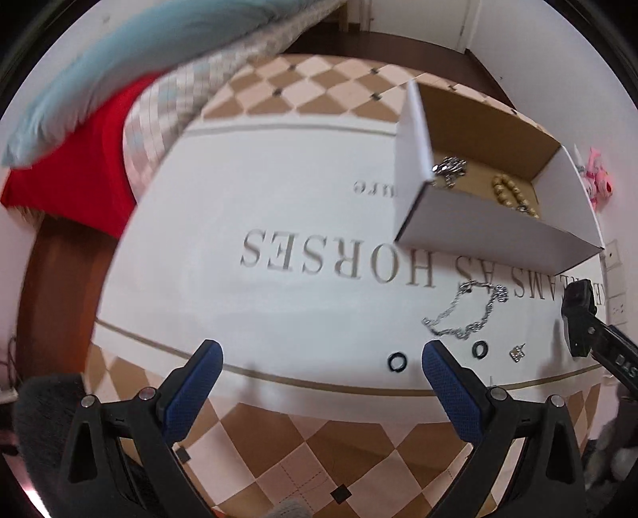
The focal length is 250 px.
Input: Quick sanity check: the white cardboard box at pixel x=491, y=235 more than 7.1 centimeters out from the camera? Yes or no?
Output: Yes
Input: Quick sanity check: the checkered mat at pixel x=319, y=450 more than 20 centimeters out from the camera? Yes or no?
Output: No
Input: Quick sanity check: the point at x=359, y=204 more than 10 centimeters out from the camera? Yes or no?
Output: Yes
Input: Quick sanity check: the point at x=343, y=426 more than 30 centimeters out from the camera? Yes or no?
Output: No
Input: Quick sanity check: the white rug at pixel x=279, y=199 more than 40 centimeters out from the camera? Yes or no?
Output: No
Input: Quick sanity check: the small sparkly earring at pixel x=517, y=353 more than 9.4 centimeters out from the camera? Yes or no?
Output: Yes
